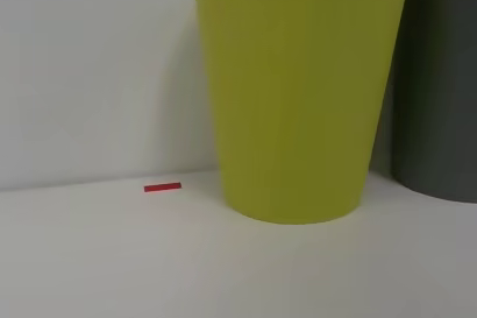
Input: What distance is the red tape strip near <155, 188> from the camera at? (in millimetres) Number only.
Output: 572
